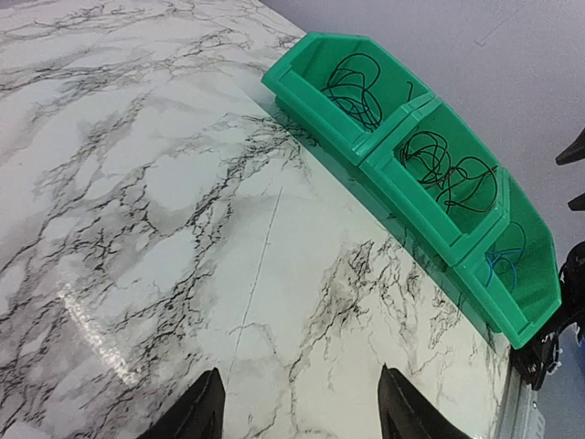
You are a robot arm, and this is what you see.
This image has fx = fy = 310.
| the point at x=422, y=402 depth value | 68 mm |
| closest to lens, the point at x=390, y=344 or the point at x=206, y=32 | The point at x=390, y=344 |
| camera range to the point at x=68, y=246 | 136 mm |
| the point at x=138, y=369 depth value | 125 mm |
